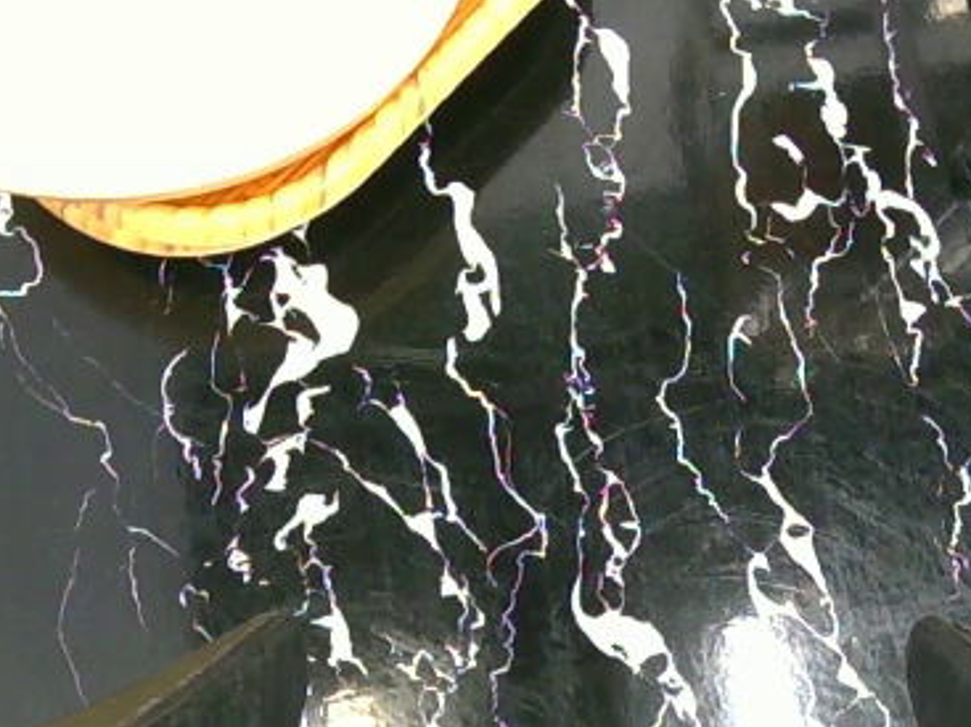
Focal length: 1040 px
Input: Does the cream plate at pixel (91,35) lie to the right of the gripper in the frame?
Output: no
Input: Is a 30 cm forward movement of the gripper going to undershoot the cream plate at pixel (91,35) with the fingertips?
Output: no
